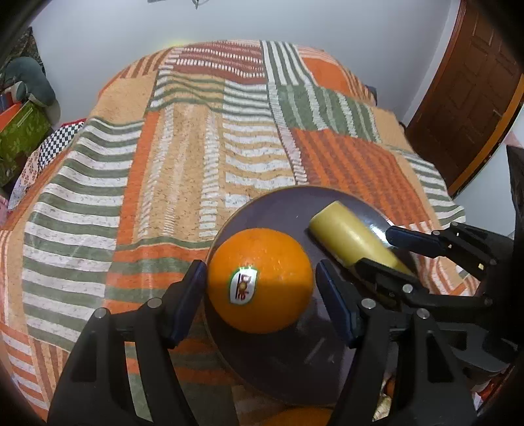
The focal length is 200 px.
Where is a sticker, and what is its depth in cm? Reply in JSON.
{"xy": [242, 286], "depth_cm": 9.1}
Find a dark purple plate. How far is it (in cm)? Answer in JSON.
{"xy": [281, 209], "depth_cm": 17.3}
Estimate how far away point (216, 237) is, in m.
0.151
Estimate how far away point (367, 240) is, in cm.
14.4
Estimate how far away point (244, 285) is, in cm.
9.1
